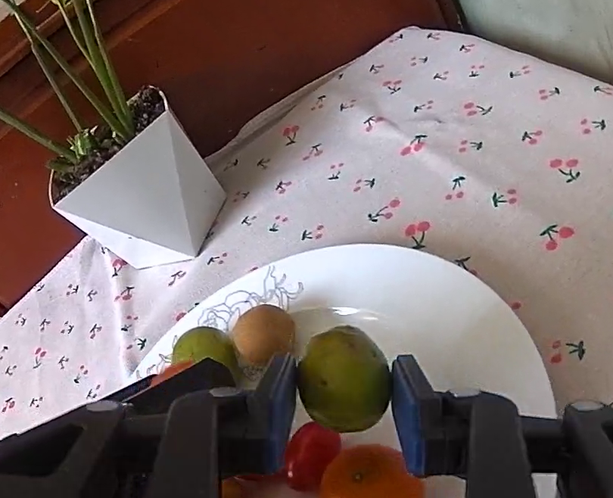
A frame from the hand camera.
green fruit pixel: (343, 379)
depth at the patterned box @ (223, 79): not visible
